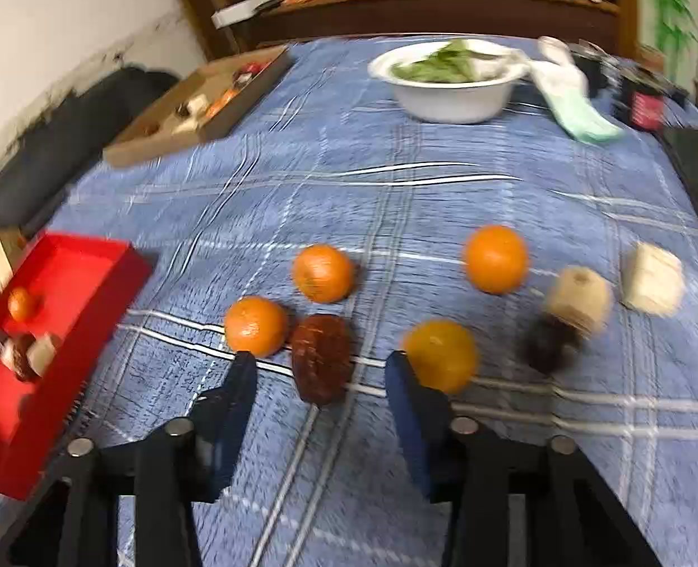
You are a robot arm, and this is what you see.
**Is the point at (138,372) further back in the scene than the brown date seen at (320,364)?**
yes

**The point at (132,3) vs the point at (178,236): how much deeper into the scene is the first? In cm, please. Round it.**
63

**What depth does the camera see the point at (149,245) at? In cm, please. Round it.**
27

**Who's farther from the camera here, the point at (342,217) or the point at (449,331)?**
point at (342,217)

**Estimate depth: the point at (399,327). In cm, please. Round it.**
17

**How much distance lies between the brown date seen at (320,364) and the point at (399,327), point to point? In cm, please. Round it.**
5

